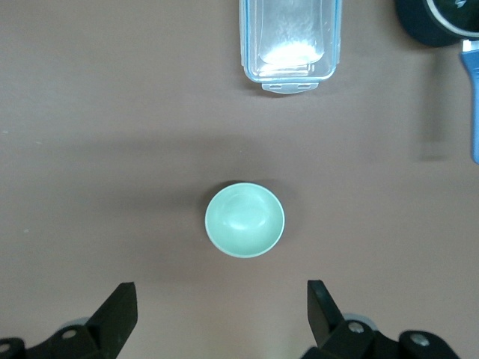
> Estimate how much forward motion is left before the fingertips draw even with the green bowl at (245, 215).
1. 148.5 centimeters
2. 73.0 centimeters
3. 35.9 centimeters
3.
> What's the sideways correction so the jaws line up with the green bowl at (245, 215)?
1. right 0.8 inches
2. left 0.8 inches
1.
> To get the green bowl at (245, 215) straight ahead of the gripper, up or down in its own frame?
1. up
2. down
2.
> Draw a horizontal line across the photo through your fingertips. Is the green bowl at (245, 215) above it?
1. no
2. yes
2.
